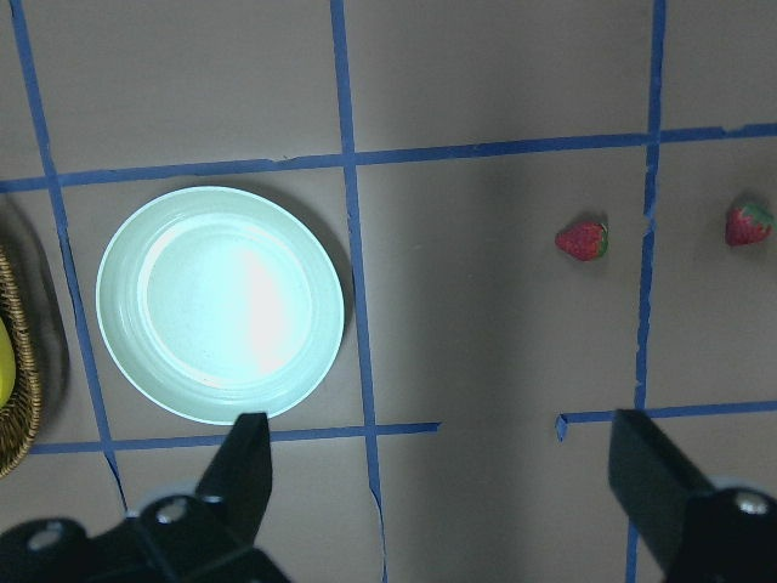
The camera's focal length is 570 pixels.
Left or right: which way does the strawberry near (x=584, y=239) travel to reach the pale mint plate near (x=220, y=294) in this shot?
left
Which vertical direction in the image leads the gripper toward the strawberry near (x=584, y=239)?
up
